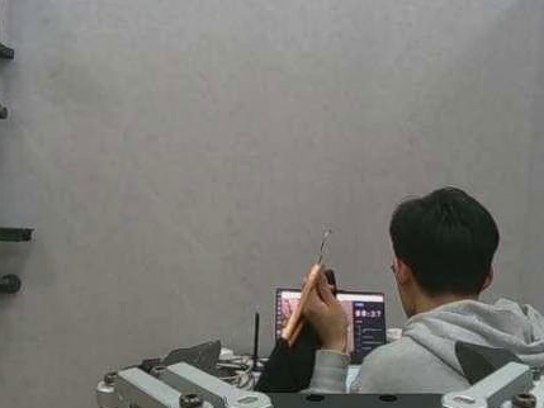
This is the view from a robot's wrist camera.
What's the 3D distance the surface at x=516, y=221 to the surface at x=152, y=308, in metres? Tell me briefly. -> Best guess: 1.32 m.
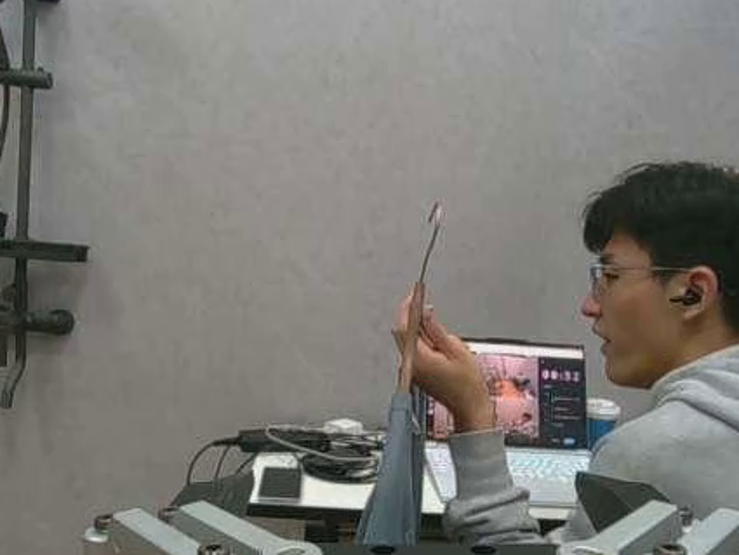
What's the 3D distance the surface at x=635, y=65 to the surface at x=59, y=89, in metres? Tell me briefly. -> Best guess: 1.31 m.
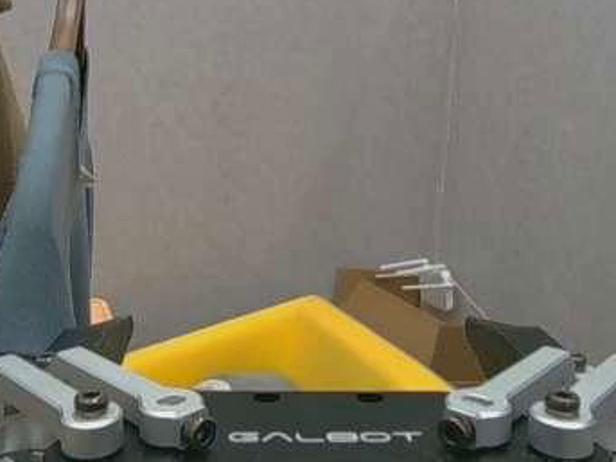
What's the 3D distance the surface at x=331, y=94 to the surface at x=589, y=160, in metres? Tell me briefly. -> Best guess: 0.97 m.
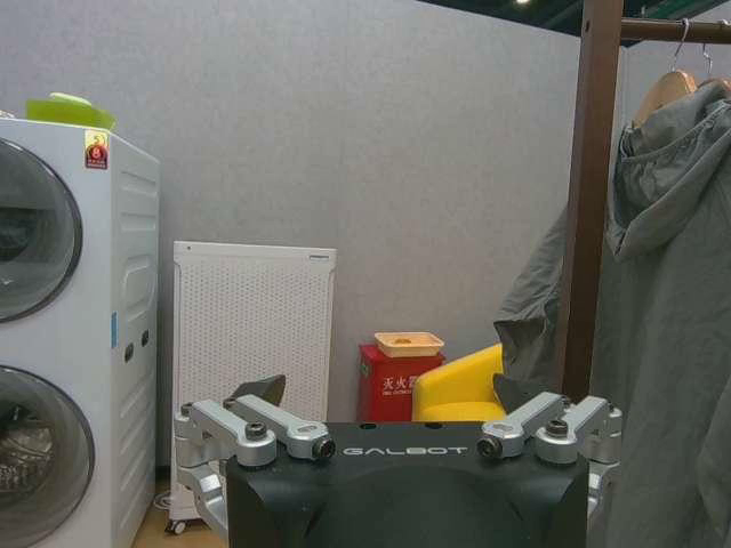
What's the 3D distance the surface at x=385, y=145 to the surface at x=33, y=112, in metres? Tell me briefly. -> Best guess: 1.33 m.
